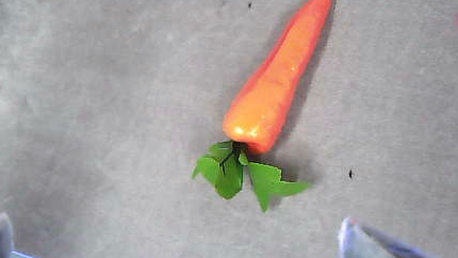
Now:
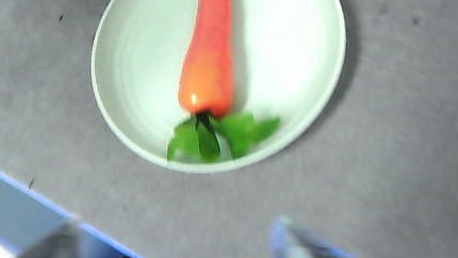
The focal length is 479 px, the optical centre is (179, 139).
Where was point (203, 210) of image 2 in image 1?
[110, 209]
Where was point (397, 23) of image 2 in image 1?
[235, 9]
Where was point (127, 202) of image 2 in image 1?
[47, 219]
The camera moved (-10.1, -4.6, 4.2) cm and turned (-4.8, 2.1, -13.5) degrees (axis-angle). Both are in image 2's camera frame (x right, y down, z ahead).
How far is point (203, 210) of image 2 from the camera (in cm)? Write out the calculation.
Match in image 1: (110, 209)
Lens distortion: small
With the camera's turn undone = (110, 209) rotated by (4.8, -2.1, 13.5) degrees = (83, 149)
Parallax in x = 83 - 203 = -120 px
Pixels from centre = 83 - 179 = -96 px
Depth = (focal length * move right - pixels from centre * move ahead) / parallax = (479 * (-10.1) - (-96) * 4.2) / (-120) = (-4837.9 - (-403.2)) / (-120) = -4434.7 / (-120) = 37.0 cm
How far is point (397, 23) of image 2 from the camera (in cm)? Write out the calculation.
Match in image 1: (235, 9)
Lens distortion: small
With the camera's turn undone = (235, 9) rotated by (4.8, -2.1, 13.5) degrees = (253, -19)
Parallax in x = 253 - 397 = -144 px
Pixels from centre = 253 - 179 = 74 px
Depth = (focal length * move right - pixels from centre * move ahead) / parallax = (479 * (-10.1) - 74 * 4.2) / (-144) = (-4837.9 - 310.8) / (-144) = -5148.7 / (-144) = 35.8 cm
